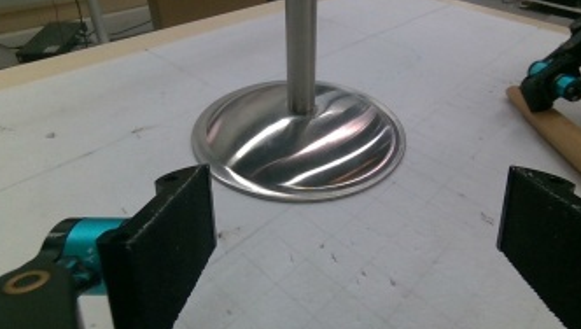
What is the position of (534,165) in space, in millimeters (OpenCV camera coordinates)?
(166, 1, 245)

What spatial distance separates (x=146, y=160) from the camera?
0.817ft

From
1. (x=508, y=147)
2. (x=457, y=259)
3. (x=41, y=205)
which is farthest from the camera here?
(x=508, y=147)

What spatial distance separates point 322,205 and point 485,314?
0.097m

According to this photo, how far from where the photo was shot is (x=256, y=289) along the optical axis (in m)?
0.174

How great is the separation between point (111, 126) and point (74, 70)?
0.108 m

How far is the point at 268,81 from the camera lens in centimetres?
33.7

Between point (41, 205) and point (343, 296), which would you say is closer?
point (343, 296)

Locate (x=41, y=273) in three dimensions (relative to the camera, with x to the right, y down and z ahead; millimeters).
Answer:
(-40, 18, 65)

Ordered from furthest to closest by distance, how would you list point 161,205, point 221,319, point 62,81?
point 62,81
point 221,319
point 161,205

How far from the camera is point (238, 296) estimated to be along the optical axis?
0.563ft

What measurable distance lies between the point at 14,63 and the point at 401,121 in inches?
80.77

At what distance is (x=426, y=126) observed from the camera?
28.2 cm

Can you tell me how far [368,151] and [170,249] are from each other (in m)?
0.187

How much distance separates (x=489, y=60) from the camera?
1.247ft

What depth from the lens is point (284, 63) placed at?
0.366 m

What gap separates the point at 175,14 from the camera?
1.725 metres

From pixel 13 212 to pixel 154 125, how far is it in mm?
100

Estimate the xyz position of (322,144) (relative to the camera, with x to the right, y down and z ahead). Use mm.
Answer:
(22, -13, 248)

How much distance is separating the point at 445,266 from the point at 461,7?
0.468 meters

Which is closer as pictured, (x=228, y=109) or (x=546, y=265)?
(x=546, y=265)

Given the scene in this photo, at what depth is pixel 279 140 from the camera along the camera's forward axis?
0.816 feet

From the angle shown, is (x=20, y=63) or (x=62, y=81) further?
(x=20, y=63)
